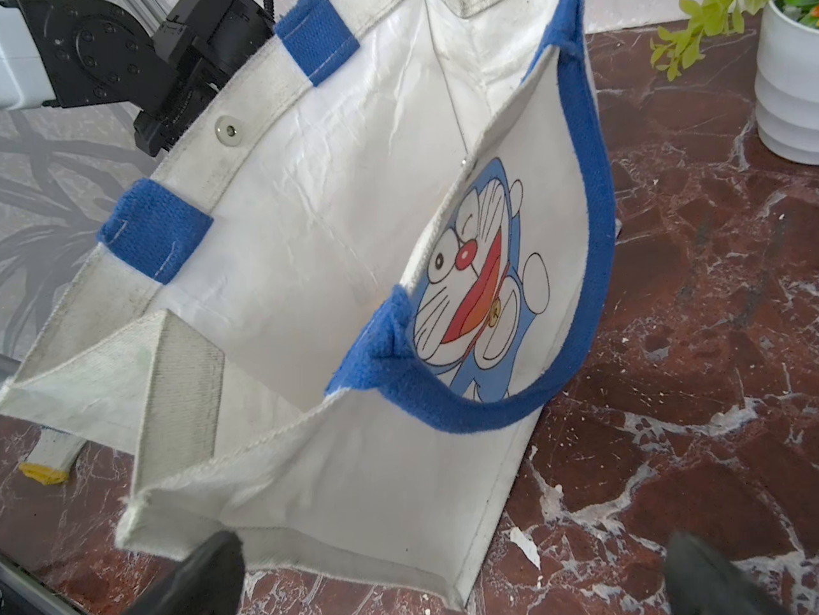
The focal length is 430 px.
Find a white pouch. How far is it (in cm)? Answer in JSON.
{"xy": [381, 192], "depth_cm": 33.0}
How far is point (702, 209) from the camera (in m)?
0.375
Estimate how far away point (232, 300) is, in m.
0.238
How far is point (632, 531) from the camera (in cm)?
27.7
